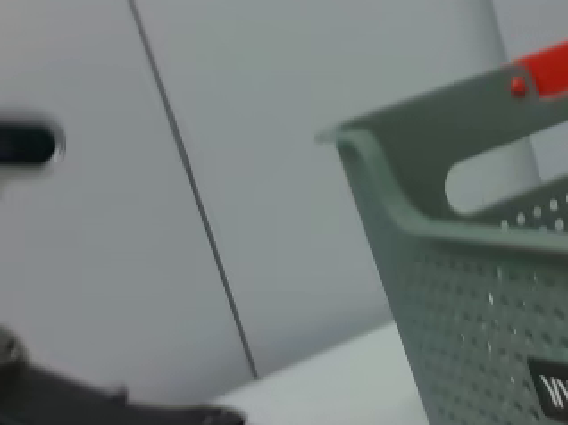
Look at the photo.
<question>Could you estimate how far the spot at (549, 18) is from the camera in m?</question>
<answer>0.776 meters</answer>
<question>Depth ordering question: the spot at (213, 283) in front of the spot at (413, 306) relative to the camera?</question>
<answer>no</answer>
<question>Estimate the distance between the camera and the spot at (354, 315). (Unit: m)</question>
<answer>0.872 meters</answer>
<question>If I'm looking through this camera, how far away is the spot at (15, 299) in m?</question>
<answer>0.791 meters</answer>
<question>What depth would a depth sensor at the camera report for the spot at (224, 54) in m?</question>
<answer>0.821 meters</answer>
